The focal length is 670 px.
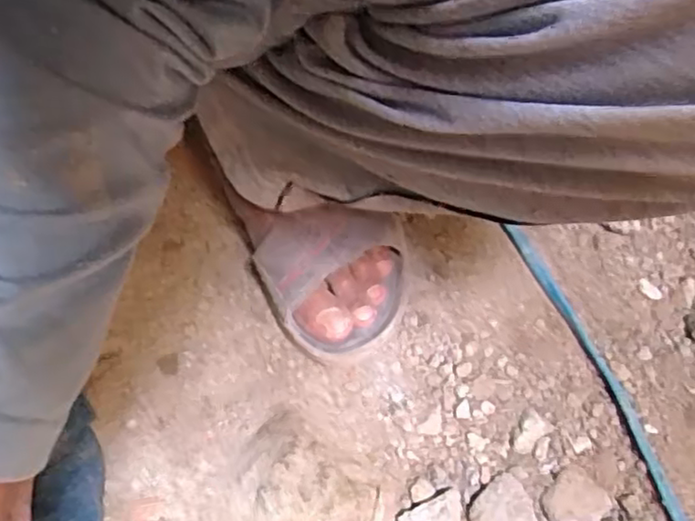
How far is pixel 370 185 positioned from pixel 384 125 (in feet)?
0.41

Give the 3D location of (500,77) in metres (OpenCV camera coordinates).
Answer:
(0.047, -0.054, 0.207)

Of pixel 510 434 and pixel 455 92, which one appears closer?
pixel 455 92

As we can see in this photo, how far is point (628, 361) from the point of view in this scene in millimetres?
441

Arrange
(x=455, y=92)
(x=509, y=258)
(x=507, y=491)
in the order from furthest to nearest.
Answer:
(x=509, y=258) > (x=507, y=491) > (x=455, y=92)

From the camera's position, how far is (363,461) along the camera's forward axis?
416 mm

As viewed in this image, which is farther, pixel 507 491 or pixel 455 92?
pixel 507 491

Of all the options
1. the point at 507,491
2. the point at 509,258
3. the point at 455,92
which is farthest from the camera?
the point at 509,258

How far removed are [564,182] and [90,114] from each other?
0.16m

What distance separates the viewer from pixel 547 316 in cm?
45.7

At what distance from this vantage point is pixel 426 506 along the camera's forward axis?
401 mm

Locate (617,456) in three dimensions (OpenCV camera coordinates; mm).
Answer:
(181, 132, 422)

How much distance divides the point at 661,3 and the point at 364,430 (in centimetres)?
33.0

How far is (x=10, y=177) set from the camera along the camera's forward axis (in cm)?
22.9

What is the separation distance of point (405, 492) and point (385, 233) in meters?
0.17

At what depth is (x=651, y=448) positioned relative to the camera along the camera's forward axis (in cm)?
41.7

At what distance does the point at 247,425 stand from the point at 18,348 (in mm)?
236

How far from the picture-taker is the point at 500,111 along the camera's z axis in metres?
0.21

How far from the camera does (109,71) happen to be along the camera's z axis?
0.24 metres

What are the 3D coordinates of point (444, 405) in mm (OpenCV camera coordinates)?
(66, 99, 437)

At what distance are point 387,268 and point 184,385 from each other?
0.16 metres

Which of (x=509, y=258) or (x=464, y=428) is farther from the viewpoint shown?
(x=509, y=258)

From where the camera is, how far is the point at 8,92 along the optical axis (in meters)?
0.24
